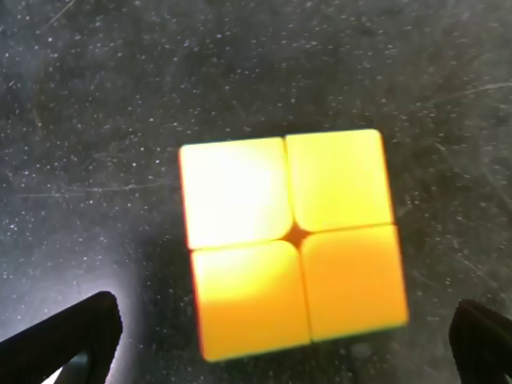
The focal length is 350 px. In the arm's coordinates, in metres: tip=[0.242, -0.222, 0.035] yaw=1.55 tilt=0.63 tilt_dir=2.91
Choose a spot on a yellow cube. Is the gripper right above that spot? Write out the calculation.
Yellow cube: pixel (293, 244)
Going straight down, the gripper lands at: (287, 302)
Gap right in the picture ≈ -0.001 m
Gap up in the picture ≈ 0.017 m
Picture right, in the arm's axes = (cos(yaw), sin(yaw)) = (cos(1.55), sin(1.55)) = (0.021, 1.000)
Picture up, in the arm's axes = (-sin(yaw), cos(yaw)) = (-1.000, 0.021)
Move = gap right * picture right + gap up * picture up = -0.001 * (0.021, 1.000) + 0.017 * (-1.000, 0.021) = (-0.017, -0.001) m
Target = tip + move = (0.242, -0.222) + (-0.017, -0.001) = (0.225, -0.223) m
Distance to move = sqrt((-0.017)^2 + (-0.001)^2) = 0.017 m
Lined up (within 0.02 m)? 0.017 < 0.02, so yes
